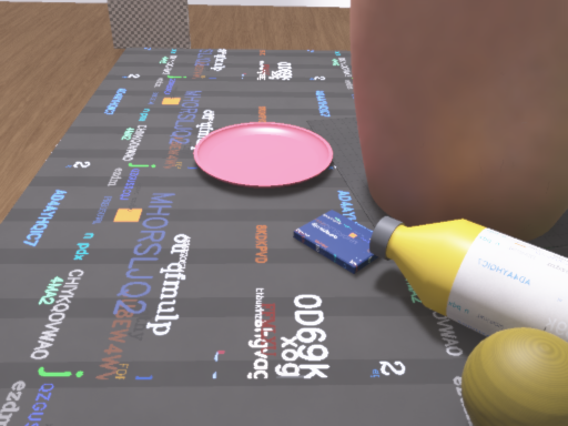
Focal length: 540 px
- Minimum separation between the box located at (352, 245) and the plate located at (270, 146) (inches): 2
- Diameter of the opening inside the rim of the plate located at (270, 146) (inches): 5
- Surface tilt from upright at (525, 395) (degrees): 41
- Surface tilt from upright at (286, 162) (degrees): 90
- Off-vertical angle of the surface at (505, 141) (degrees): 10
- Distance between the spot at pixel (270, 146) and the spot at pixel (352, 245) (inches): 8
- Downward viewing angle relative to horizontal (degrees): 33
